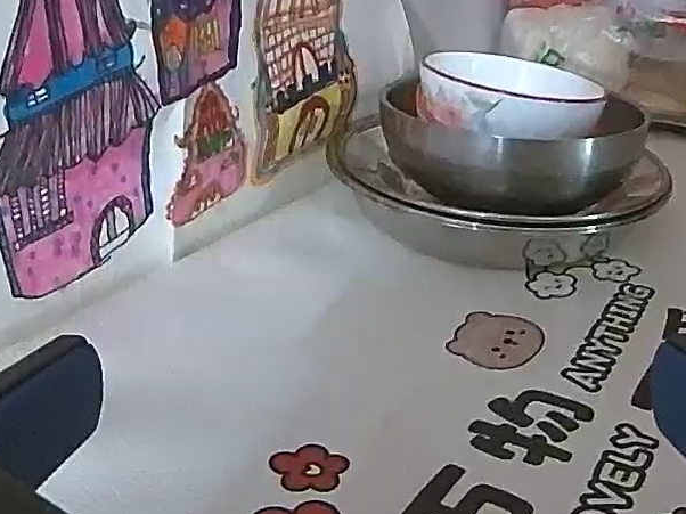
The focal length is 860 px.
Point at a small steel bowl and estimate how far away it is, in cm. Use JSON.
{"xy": [465, 168], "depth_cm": 36.0}
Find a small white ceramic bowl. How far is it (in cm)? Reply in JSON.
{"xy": [471, 90], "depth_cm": 36.3}
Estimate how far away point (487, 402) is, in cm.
27.2
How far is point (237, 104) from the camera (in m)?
0.370
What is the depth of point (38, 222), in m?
0.288
